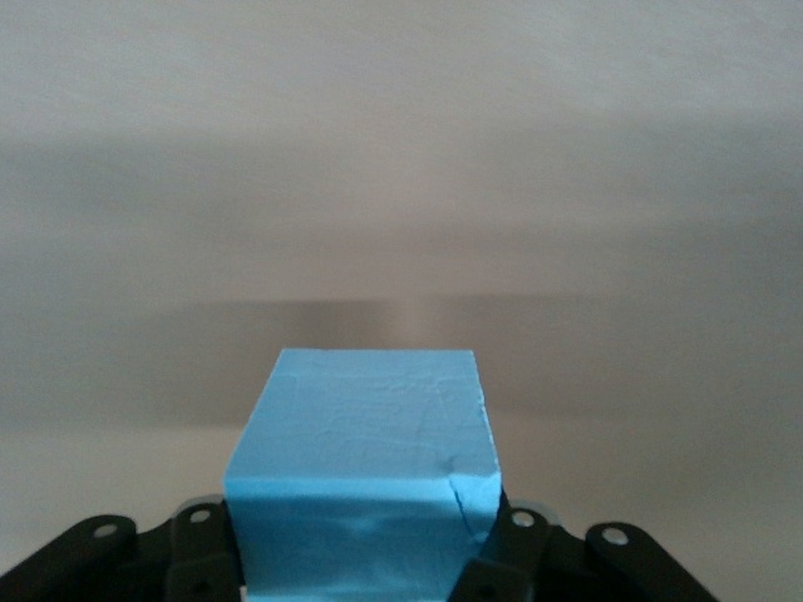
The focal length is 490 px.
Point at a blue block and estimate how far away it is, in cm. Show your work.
Position in the image: (364, 479)
Edge pixels: (225, 475), (499, 475)
Apparent size = 499 - 225 = 274 px
True size: about 6.3 cm
Distance from the camera = focal length * true size / apparent size = 490 * 6.3 / 274 = 11.3 cm
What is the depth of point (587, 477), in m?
0.271
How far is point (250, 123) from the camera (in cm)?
20.2
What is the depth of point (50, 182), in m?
0.212
